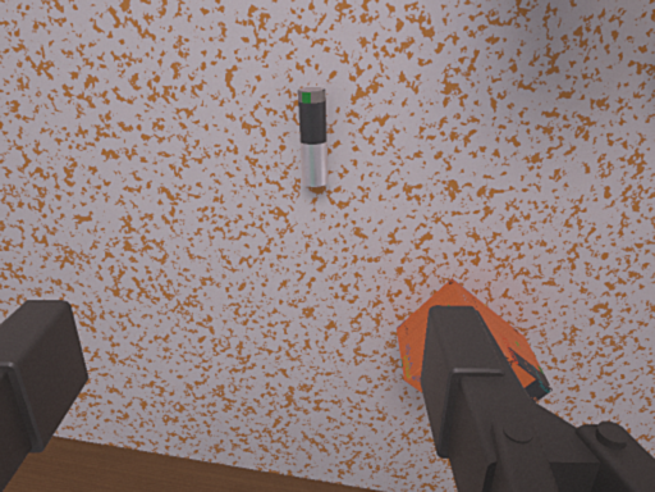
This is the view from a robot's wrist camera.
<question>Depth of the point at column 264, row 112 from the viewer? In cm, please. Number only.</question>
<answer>27.1</answer>
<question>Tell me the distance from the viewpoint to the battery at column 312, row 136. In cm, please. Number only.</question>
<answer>26.2</answer>
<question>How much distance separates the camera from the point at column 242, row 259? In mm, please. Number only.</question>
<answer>312</answer>
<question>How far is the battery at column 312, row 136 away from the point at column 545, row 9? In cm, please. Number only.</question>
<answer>12.8</answer>
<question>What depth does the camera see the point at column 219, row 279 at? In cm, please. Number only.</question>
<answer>31.9</answer>
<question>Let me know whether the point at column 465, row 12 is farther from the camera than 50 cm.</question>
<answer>No</answer>
